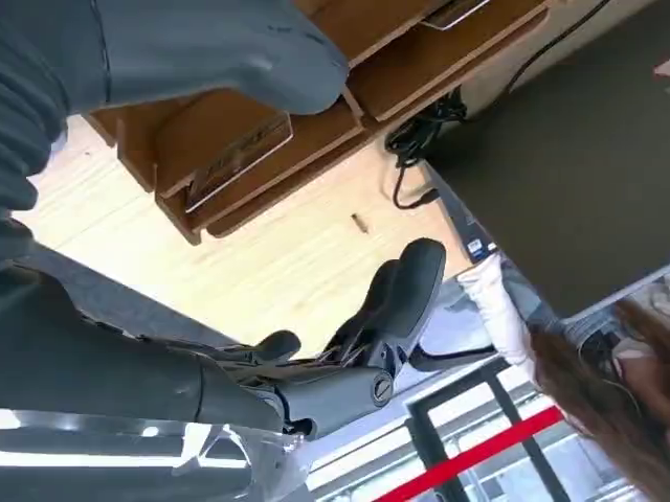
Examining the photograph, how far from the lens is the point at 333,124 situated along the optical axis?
0.723 ft

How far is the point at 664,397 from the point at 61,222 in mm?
919

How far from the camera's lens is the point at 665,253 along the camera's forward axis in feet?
0.706

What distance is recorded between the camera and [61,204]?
0.346 m

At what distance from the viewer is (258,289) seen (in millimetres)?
513

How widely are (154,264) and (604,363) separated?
2.681 ft

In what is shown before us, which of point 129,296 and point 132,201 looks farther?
point 129,296

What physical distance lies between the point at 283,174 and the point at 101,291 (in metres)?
1.331

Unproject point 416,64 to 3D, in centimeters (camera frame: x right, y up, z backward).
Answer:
(3.9, 9.0, -21.8)

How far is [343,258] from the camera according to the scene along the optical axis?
52.6 cm

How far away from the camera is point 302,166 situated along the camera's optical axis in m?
0.225

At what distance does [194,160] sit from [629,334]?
903 millimetres

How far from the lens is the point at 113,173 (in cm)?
34.2

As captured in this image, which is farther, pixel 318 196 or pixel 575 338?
pixel 575 338

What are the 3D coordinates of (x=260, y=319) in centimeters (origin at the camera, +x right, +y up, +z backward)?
(-9.1, -8.4, -55.8)

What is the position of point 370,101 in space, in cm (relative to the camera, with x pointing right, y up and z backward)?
(1.7, 7.2, -22.0)

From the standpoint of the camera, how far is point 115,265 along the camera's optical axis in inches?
16.10

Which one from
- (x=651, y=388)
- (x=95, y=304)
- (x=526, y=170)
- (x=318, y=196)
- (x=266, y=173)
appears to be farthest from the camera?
(x=95, y=304)

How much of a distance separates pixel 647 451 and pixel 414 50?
0.834 metres

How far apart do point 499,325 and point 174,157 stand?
2.624 ft

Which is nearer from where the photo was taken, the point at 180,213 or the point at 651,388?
the point at 180,213

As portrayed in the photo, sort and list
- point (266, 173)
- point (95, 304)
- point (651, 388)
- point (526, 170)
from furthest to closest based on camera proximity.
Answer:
point (95, 304), point (651, 388), point (526, 170), point (266, 173)

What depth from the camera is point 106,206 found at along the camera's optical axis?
362 millimetres
